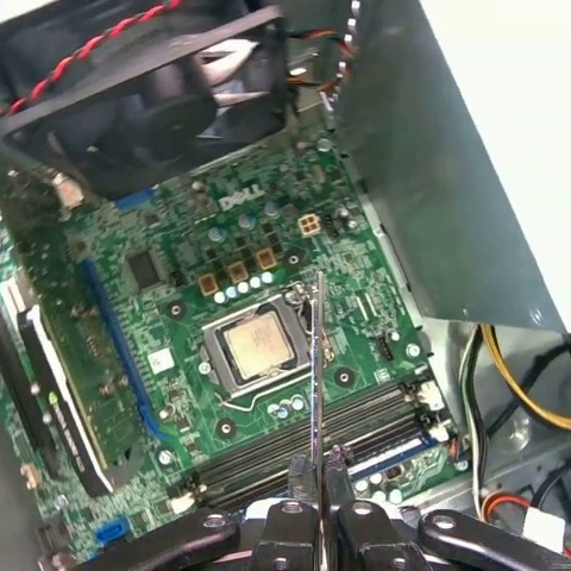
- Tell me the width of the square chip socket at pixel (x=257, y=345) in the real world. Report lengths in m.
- Approx. 0.056 meters
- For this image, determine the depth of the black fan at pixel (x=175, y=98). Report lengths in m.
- Approx. 0.166 meters
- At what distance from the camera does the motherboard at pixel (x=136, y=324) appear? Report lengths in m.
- Approx. 0.278 meters
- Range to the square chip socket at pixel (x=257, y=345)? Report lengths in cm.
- Approx. 27.2 centimeters
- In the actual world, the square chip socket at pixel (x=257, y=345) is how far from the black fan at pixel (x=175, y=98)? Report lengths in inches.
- Approx. 5.8 inches
